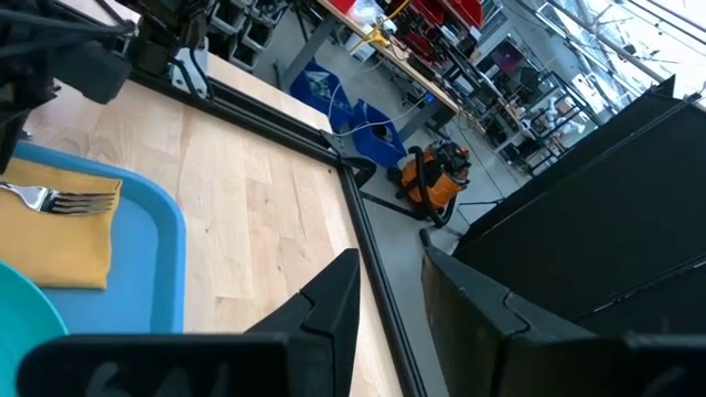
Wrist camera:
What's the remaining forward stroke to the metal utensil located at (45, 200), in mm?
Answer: 198mm forward.
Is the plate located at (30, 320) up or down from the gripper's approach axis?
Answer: In gripper coordinates, the vertical direction toward the plate located at (30, 320) is down.
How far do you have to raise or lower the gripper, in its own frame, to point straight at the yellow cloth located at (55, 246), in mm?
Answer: The up/down offset of the yellow cloth located at (55, 246) from the tool axis, in the gripper's frame, is 86mm down.
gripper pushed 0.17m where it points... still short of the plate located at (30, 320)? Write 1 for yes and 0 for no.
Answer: 0
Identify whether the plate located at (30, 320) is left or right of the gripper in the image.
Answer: I'm going with left.
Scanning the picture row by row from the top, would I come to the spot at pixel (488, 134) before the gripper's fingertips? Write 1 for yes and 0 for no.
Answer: 1.
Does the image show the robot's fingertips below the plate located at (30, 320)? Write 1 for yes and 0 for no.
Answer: 0.
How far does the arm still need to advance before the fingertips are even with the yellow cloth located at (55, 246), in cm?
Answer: Something like 17.0cm.
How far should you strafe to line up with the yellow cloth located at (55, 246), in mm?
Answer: Around 266mm left.
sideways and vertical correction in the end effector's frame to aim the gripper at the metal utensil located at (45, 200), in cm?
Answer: The alignment correction needed for the metal utensil located at (45, 200) in the gripper frame is 28.8cm left and 5.5cm down.
